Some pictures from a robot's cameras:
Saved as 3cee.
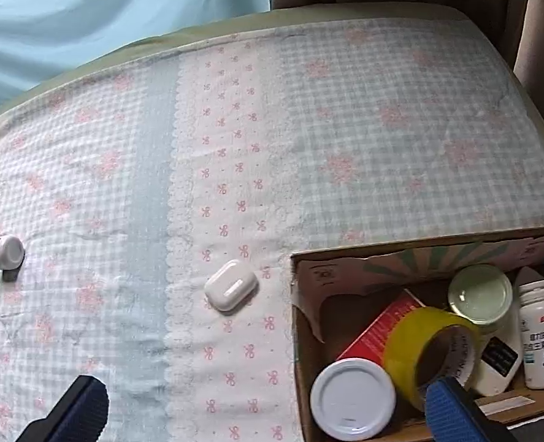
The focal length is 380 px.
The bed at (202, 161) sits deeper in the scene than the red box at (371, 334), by 17.4 centimeters.
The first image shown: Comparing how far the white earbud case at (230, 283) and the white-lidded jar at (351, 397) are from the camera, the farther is the white earbud case.
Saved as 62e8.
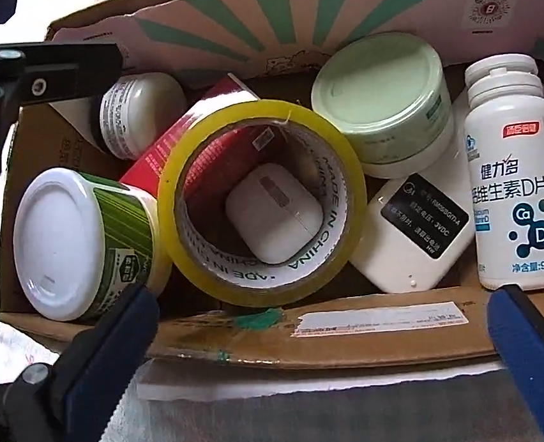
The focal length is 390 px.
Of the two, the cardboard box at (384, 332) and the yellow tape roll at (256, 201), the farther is the yellow tape roll.
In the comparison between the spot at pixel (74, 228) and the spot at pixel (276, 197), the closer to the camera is the spot at pixel (74, 228).
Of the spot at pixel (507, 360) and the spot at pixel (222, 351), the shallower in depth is the spot at pixel (507, 360).
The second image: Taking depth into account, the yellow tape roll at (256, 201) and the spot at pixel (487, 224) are 11.2 centimeters apart.
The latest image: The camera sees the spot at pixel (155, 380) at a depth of 12.8 centimeters.
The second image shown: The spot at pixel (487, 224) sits 14.0 centimeters from the camera.
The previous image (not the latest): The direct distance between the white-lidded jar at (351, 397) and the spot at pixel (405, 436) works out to 5.4 centimeters.
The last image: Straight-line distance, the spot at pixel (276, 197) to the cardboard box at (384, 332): 9.4 centimeters.
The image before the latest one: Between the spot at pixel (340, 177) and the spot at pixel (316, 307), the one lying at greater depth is the spot at pixel (340, 177).
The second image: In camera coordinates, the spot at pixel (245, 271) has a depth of 18.9 centimeters.
